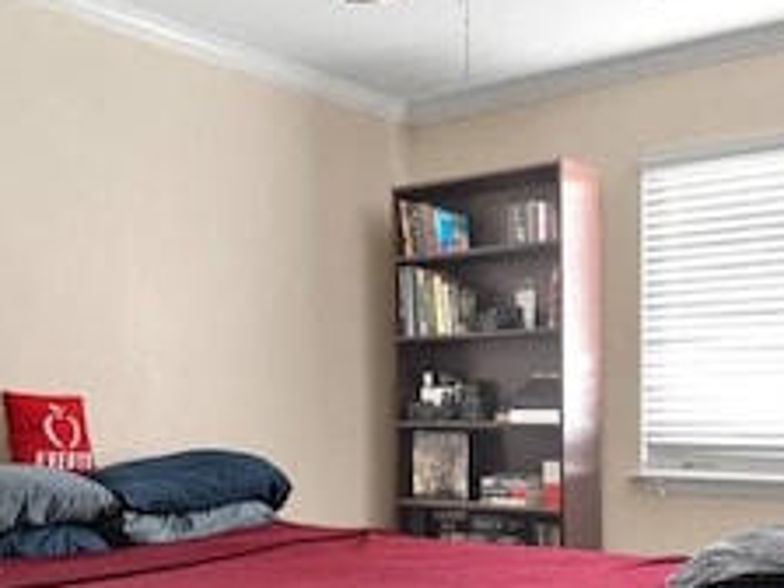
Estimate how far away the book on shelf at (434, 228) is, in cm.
453.5
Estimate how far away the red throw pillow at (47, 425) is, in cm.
338.7
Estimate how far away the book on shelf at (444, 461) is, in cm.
463.3
